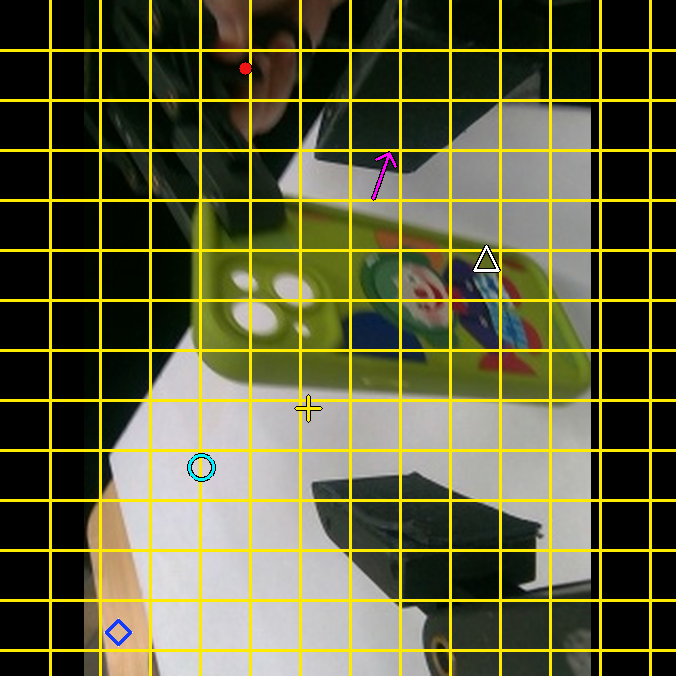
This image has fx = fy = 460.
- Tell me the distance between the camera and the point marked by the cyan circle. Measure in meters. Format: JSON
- {"estimate_m": 0.413}
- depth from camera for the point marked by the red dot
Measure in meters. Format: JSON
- {"estimate_m": 0.183}
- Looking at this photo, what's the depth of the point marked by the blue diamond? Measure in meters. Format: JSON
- {"estimate_m": 0.436}
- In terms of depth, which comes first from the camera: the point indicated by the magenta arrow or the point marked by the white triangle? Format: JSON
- {"estimate": "point indicated by the magenta arrow"}
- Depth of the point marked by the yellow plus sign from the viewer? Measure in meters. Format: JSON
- {"estimate_m": 0.347}
